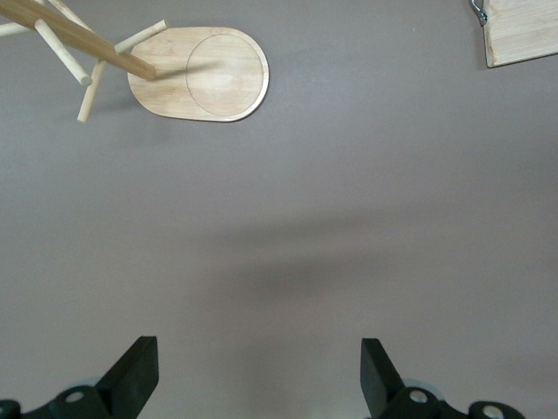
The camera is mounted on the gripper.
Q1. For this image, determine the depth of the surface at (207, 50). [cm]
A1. 52.0 cm

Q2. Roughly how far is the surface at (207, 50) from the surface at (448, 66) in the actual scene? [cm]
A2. 36.3 cm

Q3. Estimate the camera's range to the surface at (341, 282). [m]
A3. 0.586 m

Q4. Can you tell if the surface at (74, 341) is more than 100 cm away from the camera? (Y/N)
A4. N

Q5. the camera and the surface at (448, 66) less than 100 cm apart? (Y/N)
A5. Y

